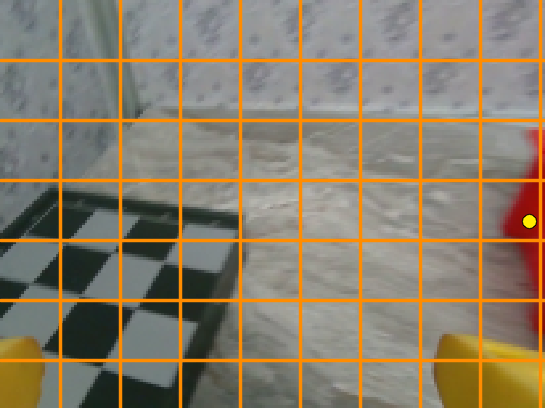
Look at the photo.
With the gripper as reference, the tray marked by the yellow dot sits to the right.
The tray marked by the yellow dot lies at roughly 28.5 cm from the camera.
